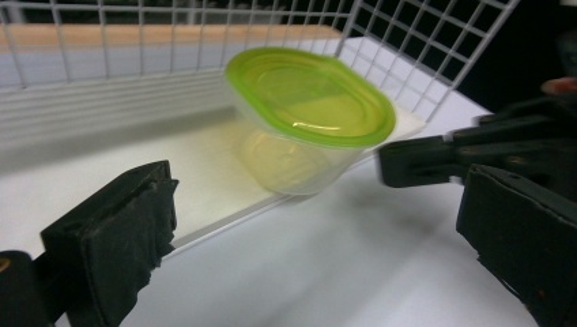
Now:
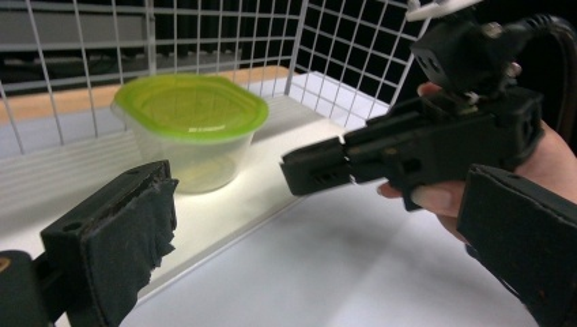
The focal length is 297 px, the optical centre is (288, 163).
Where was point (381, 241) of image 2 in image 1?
[427, 227]
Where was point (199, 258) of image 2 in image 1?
[240, 213]
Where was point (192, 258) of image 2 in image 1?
[234, 212]
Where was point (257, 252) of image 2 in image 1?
[298, 217]
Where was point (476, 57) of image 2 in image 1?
out of view
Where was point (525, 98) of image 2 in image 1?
moved
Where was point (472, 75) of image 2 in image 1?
out of view
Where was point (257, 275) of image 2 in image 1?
[297, 240]
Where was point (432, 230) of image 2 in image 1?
hidden
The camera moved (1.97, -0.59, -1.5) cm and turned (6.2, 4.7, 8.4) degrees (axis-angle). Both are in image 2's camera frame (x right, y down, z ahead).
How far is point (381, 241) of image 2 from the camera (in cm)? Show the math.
Same point in image 1: (427, 227)
Lens distortion: small
Corrected for the turn = (427, 227) rotated by (-6.2, -4.7, -8.4) degrees = (411, 239)
Parallax in x = 411 - 381 = 30 px
Pixels from centre = 411 - 288 = 123 px
Depth = (focal length * move right - pixels from centre * move ahead) / parallax = (297 * 1.97 - 123 * (-1.5)) / 30 = (585.09 - (-184.5)) / 30 = 769.59 / 30 = 25.7 cm
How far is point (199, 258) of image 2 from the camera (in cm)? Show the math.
Same point in image 1: (240, 213)
Lens distortion: small
Corrected for the turn = (240, 213) rotated by (-6.2, -4.7, -8.4) degrees = (224, 256)
Parallax in x = 224 - 199 = 25 px
Pixels from centre = 224 - 288 = -64 px
Depth = (focal length * move right - pixels from centre * move ahead) / parallax = (297 * 1.97 - (-64) * (-1.5)) / 25 = (585.09 - 96) / 25 = 489.09 / 25 = 19.6 cm
